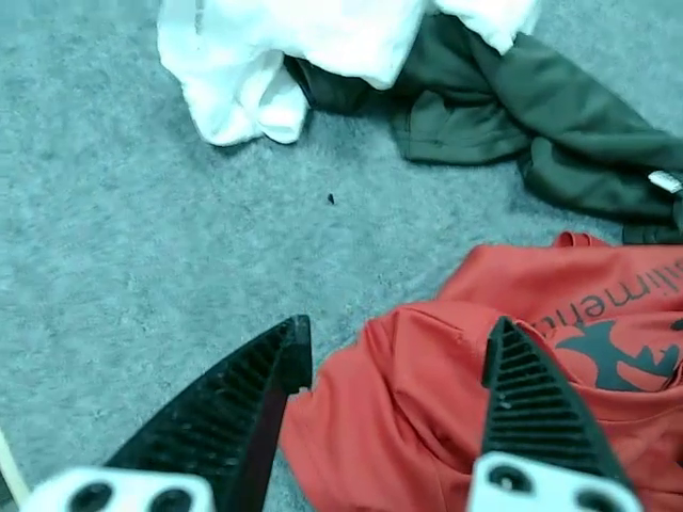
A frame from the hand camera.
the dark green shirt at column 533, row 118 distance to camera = 32 centimeters.
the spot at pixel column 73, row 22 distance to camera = 37 centimeters.
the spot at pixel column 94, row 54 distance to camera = 36 centimeters.
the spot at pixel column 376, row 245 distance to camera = 31 centimeters.
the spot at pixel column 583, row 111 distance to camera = 32 centimeters.
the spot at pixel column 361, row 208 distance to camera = 31 centimeters.
